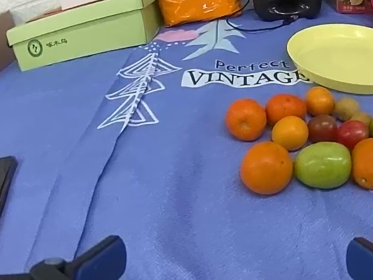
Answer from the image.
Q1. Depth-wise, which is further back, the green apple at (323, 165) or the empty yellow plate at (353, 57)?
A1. empty yellow plate

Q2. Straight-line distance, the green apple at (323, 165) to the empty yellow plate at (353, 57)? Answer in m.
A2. 0.259

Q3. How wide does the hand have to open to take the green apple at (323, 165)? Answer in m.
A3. 0.046

